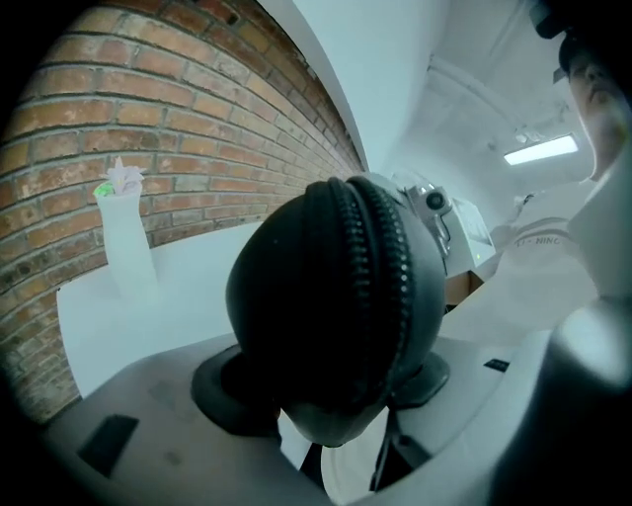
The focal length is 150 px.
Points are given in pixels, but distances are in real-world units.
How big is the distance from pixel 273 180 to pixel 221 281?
1.750ft

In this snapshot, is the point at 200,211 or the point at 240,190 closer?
the point at 200,211

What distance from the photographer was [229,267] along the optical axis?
1.351 ft

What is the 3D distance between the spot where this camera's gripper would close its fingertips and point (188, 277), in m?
0.40

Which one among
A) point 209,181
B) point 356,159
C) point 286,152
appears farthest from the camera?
point 356,159

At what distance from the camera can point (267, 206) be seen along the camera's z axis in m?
0.77

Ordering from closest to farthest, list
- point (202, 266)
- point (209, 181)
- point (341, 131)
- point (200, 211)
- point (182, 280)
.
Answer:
point (182, 280), point (202, 266), point (209, 181), point (200, 211), point (341, 131)

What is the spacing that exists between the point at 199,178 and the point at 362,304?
55.5 cm

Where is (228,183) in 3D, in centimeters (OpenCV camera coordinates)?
(-33.5, -25.6, 47.4)

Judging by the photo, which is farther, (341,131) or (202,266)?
(341,131)

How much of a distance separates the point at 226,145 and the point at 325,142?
0.64 m

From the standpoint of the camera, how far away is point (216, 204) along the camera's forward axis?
48.5 cm

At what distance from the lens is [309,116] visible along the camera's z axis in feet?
1.79

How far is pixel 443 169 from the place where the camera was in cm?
214.2

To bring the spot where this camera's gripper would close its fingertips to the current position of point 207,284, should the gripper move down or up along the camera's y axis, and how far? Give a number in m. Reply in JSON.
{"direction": "down", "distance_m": 0.029}

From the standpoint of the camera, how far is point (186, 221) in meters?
0.41

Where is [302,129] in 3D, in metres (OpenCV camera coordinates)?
(-0.078, -0.575, 0.584)

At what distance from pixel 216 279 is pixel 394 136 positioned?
2327 millimetres

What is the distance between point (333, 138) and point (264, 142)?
563 mm

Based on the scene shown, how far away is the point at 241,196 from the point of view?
0.57m

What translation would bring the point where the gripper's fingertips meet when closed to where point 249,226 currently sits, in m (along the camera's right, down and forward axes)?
(-0.327, -0.170, 0.529)

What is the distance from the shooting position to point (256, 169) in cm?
54.2

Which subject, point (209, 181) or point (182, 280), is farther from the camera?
point (209, 181)

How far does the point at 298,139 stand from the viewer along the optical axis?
24.23 inches

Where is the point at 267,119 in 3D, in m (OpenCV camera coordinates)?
(-0.185, -0.474, 0.409)

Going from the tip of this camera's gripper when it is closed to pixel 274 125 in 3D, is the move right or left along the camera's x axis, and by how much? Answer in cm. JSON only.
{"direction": "left", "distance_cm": 17.9}

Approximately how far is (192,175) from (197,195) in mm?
75
